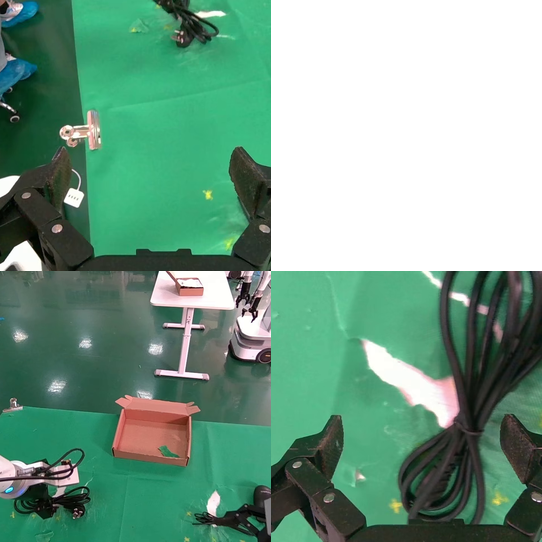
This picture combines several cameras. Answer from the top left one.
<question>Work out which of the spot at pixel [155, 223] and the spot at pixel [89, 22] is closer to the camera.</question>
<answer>the spot at pixel [155, 223]</answer>
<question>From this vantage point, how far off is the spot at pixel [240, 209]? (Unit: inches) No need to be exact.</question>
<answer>approximately 13 inches</answer>
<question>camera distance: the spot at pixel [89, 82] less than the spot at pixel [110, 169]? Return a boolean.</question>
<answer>false</answer>
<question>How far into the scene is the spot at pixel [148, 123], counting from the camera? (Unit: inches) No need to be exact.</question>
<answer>approximately 16 inches</answer>
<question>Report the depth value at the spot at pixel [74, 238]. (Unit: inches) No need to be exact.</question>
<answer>approximately 3 inches</answer>
